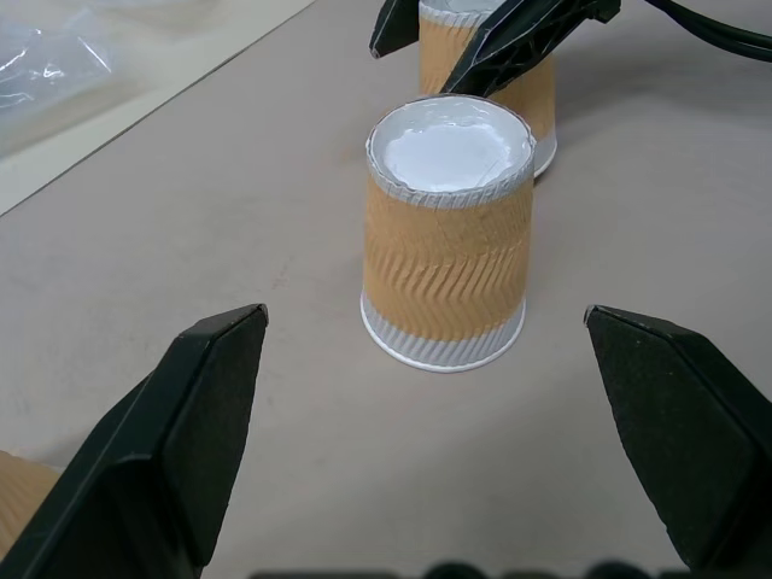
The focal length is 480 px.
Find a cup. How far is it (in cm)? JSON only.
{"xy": [449, 156], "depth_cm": 15.6}
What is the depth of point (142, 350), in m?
0.215
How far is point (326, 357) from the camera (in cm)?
21.0
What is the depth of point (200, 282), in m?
0.237
